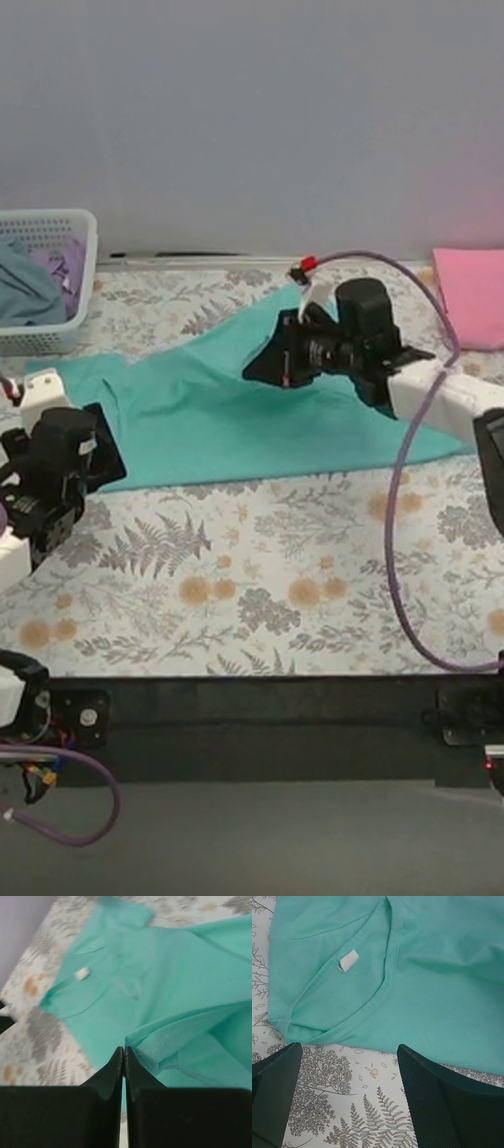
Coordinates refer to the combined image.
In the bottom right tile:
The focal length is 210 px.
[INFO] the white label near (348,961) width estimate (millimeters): 16
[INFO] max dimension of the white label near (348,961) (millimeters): 31
